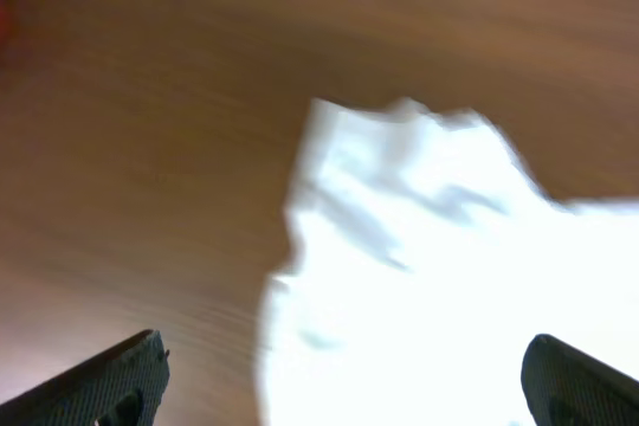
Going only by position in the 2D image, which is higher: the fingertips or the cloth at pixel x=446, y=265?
the cloth at pixel x=446, y=265
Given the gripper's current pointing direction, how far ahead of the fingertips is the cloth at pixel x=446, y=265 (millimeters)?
155 mm
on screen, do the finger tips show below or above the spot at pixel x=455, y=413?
above
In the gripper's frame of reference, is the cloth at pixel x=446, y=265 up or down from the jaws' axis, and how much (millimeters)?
down by 73 mm
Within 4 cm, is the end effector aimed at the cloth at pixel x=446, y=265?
no
